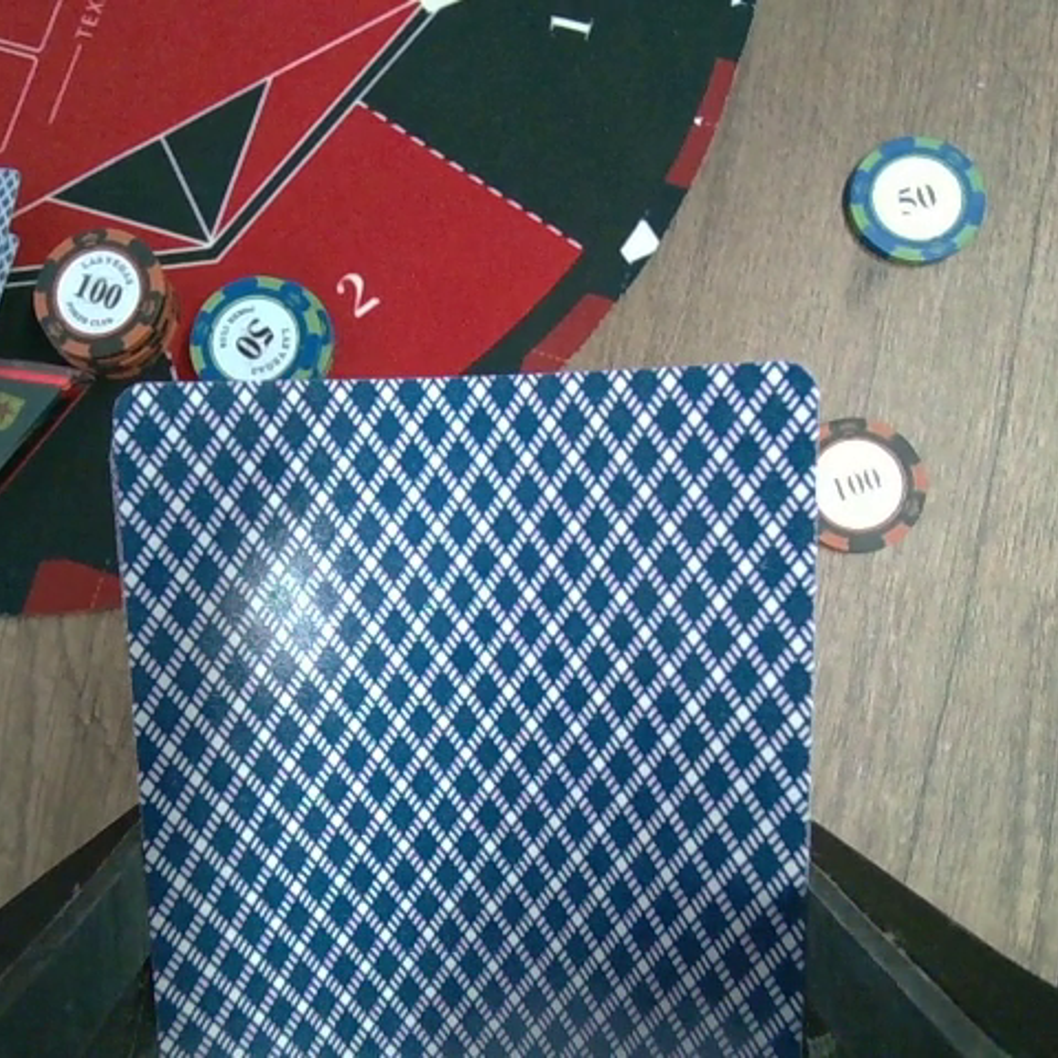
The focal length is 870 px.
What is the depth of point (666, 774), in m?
0.073
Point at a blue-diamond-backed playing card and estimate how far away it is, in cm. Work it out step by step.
Location: (472, 633)
Edge pixels: (135, 709), (810, 709)
Apparent span = 810 - 135 = 675 px
Actual span: about 5.8 cm
Distance = focal length * actual span / apparent span = 870 * 5.8 / 675 = 7.5 cm
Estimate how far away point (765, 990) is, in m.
0.073
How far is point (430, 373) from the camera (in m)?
0.265
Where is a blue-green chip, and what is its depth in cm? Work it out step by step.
Location: (918, 197)
Edge pixels: (847, 200), (986, 200)
Apparent span = 986 - 847 = 139 px
Actual span: about 4.1 cm
Distance = focal length * actual span / apparent span = 870 * 4.1 / 139 = 25.7 cm
